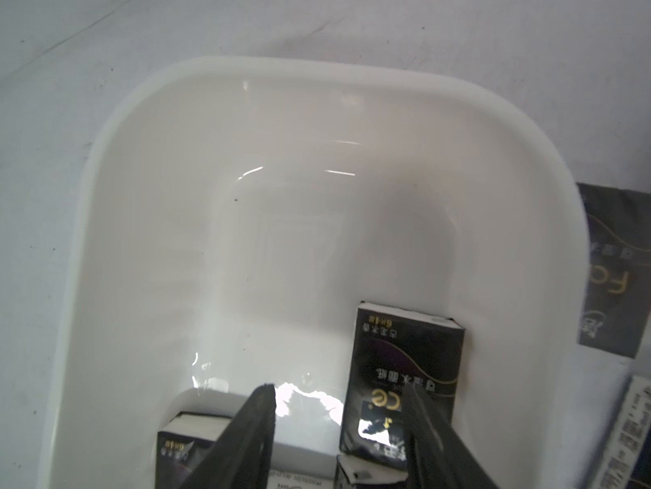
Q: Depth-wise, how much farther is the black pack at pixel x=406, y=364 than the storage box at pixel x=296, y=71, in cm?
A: Around 3.2 cm, I think.
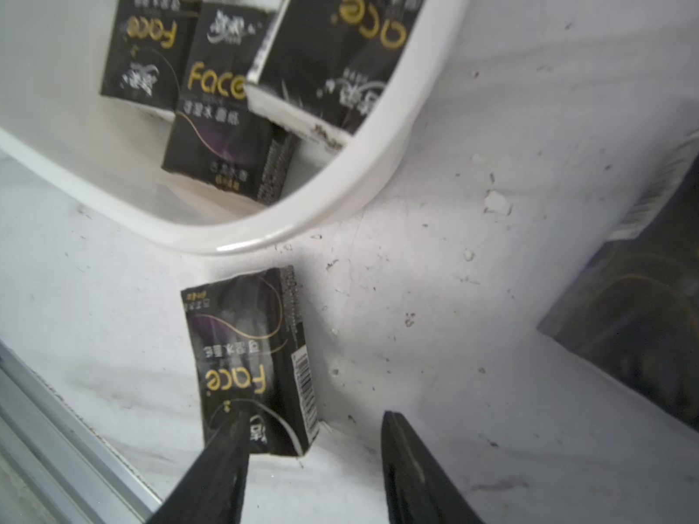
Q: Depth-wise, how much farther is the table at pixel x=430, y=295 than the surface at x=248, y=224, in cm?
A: Around 5.3 cm, I think.
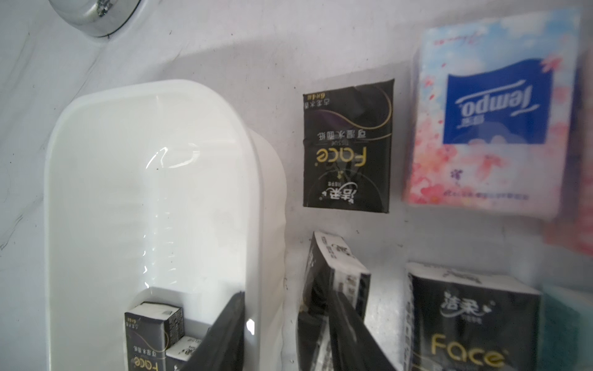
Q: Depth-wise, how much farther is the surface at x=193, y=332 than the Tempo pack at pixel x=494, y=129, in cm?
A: Around 9.7 cm, I think.
